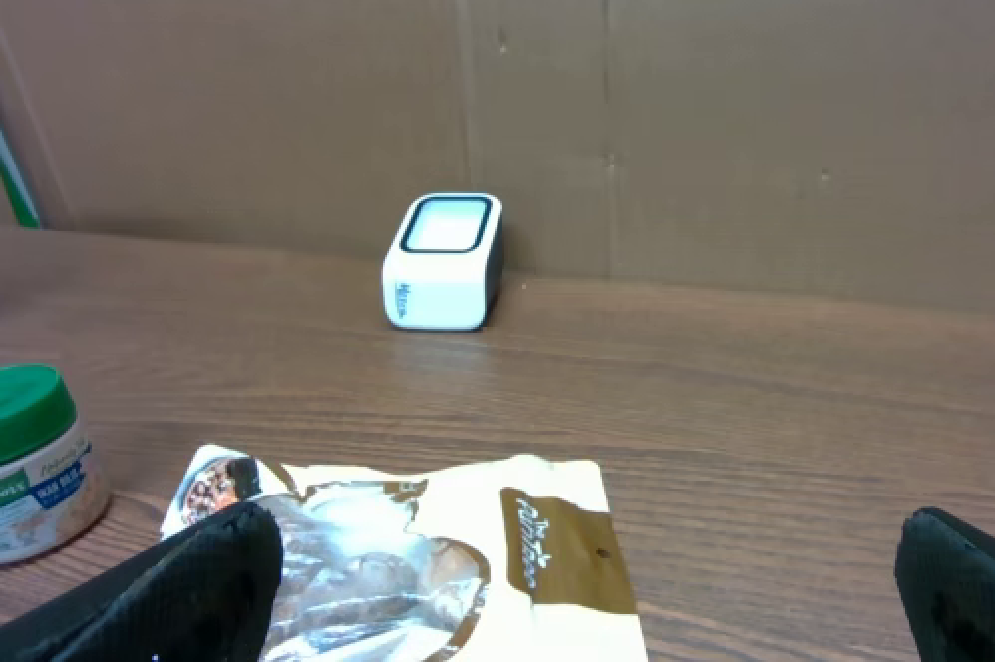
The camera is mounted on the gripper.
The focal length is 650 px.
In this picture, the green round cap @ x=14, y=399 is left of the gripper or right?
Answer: Left
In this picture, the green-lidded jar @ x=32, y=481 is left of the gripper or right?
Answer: Left
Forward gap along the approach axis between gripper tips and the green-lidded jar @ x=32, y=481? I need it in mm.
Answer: 181 millimetres
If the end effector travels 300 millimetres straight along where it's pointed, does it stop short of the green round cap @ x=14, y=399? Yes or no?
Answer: No
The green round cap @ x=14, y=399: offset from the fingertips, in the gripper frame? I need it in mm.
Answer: 290 millimetres to the left, 107 millimetres down and 197 millimetres forward
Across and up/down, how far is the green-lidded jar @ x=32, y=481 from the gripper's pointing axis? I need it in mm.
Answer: 282 millimetres to the left and 145 millimetres down
